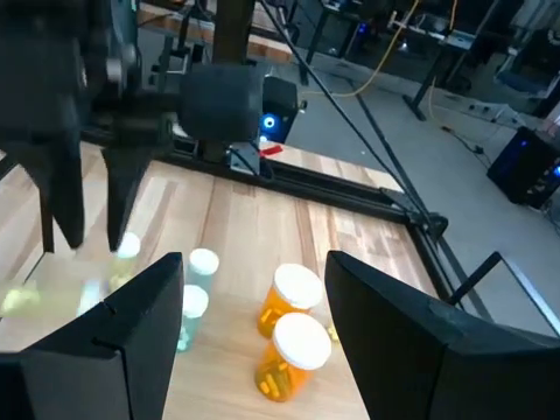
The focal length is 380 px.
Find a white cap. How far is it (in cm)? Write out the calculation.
Pixel: (301, 338)
Opposite edges: (280, 318), (325, 363)
Size in the image = √((325 - 280)² + (363 - 318)²) = 64 px
True size ≈ 4.5 cm
Depth = focal length · true size / size in the image = 380 · 4.5 / 64 = 26.7 cm
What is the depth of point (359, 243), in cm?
59.4
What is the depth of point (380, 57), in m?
3.958
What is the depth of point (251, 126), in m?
0.178
